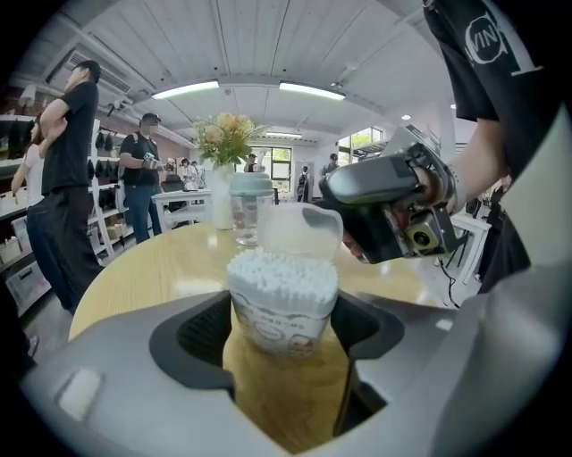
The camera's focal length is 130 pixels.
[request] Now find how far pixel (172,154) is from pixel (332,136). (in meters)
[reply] 5.94 metres
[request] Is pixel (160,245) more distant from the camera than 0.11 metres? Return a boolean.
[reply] true
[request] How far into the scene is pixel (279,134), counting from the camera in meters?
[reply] 4.27 metres
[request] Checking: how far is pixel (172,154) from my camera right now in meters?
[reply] 3.44 metres
